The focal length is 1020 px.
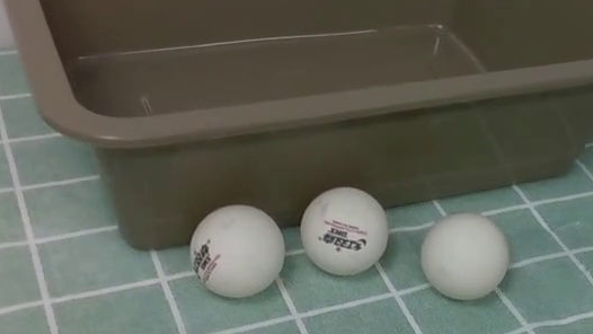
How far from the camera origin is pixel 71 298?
45.0 cm

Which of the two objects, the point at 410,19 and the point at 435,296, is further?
the point at 410,19

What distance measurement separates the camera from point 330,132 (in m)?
0.440

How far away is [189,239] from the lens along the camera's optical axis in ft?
1.555

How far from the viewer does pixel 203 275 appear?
0.440 m

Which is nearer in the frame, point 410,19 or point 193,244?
point 193,244

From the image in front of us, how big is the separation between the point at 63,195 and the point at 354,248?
0.148m

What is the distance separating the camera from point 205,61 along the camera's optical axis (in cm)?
60.8

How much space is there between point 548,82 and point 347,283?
130 mm

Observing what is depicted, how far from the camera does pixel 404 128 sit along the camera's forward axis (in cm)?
45.5

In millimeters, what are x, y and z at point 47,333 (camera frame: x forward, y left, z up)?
(434, 100, -68)

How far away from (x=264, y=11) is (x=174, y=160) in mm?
222

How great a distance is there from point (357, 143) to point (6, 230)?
16.4cm

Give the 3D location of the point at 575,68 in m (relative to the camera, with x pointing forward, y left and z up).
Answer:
(0.461, -0.129, 0.046)

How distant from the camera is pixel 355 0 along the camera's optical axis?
0.642m

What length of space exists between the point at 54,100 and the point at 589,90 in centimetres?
24.6

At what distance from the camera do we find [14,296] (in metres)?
0.450

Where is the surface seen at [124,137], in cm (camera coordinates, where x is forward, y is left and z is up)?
(39.2, 6.3, 1.1)

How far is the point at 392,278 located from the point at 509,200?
92 millimetres

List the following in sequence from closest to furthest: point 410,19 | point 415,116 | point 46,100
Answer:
point 46,100, point 415,116, point 410,19

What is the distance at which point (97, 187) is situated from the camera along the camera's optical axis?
51.2 centimetres

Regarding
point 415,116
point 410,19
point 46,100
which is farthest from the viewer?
point 410,19
